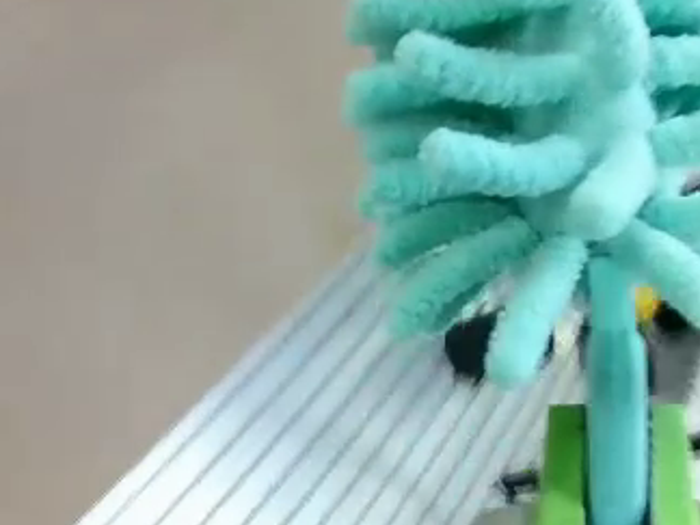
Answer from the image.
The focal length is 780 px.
Does the spot at column 48, row 500 sit beyond the 1000 mm mark from the camera? (Y/N) N
How far back from the lens is the spot at column 634, row 402? In mm, please. 118 mm
Please tell me whether the spot at column 78, row 346 or the spot at column 325, row 234 is farther from the camera. the spot at column 325, row 234
